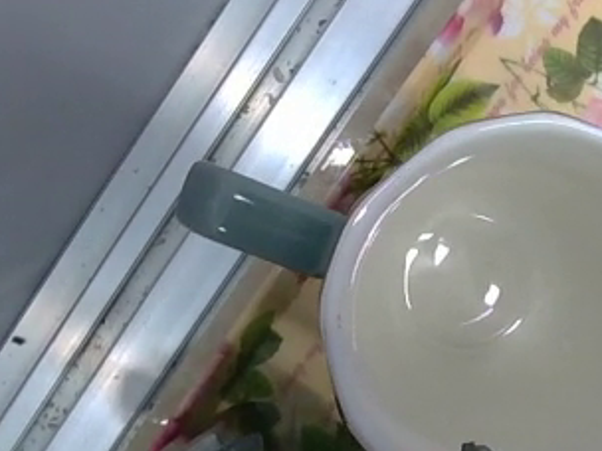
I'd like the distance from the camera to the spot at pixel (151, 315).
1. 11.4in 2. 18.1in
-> 1.
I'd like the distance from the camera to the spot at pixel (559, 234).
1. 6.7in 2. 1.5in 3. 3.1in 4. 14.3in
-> 1.
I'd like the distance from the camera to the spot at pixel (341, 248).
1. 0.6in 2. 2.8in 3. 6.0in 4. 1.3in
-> 3.
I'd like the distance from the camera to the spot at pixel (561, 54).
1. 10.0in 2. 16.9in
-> 1.
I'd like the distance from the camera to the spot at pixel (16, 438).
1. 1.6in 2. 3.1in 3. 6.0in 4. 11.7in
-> 4.
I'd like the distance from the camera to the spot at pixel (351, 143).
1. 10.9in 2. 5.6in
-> 1.
